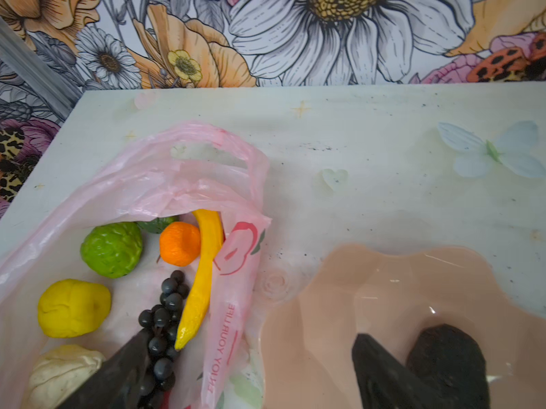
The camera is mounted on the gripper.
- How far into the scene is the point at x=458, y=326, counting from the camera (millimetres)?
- 219 mm
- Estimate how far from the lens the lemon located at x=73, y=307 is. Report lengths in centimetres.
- 23.7 cm
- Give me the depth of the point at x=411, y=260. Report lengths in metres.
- 0.220 m
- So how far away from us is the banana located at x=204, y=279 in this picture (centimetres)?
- 25.9 cm
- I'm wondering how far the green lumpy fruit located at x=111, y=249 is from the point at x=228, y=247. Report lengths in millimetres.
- 155 mm
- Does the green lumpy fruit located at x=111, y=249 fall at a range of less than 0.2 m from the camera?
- nope
